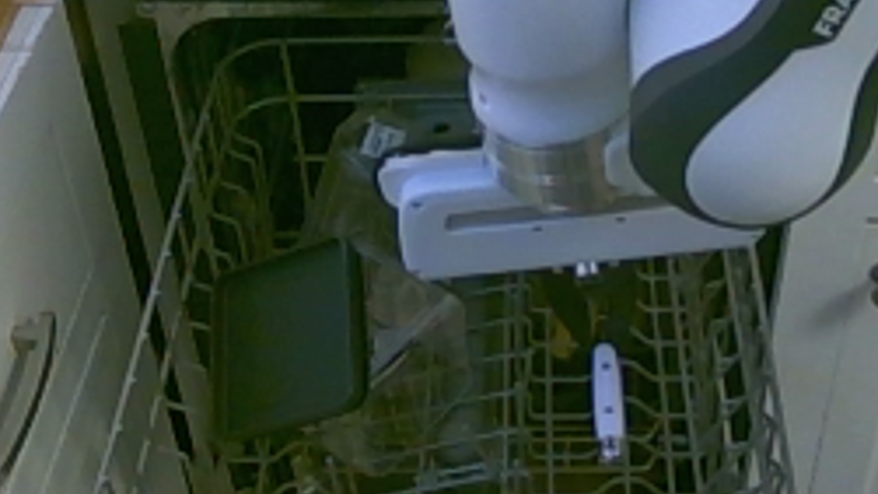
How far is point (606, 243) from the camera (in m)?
0.76
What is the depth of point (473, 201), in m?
0.73
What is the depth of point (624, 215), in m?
0.74
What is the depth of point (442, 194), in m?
0.73
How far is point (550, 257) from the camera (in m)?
0.76
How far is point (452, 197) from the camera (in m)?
0.73
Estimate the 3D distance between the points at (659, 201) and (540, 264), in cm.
7.9
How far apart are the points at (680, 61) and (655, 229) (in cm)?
20.2
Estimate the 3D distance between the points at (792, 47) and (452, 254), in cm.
28.8
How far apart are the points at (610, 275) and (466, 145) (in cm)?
12.5
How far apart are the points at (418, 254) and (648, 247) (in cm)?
12.6
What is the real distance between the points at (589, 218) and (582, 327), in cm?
10.3
